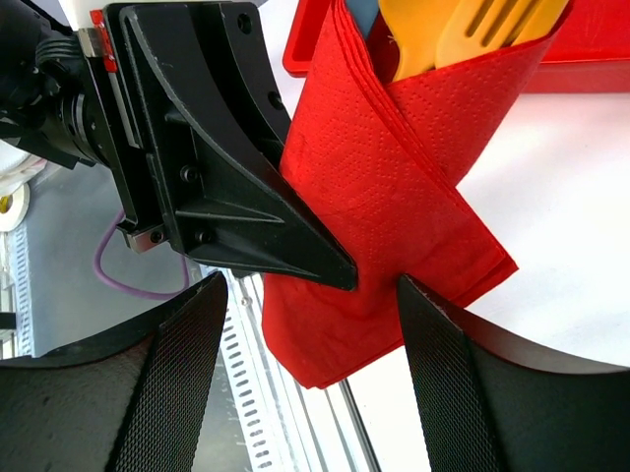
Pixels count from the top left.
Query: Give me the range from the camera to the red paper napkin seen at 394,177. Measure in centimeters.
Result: 11.4 cm
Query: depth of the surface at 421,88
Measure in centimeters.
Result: 10.1 cm
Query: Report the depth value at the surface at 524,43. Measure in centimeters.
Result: 9.2 cm
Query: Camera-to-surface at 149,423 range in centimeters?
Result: 8.1 cm
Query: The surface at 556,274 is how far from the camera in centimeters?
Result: 34.2 cm
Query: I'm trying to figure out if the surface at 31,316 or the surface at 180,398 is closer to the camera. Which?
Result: the surface at 180,398
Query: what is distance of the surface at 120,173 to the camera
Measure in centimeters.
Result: 15.6 cm
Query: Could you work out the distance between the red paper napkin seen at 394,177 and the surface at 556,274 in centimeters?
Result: 30.2 cm
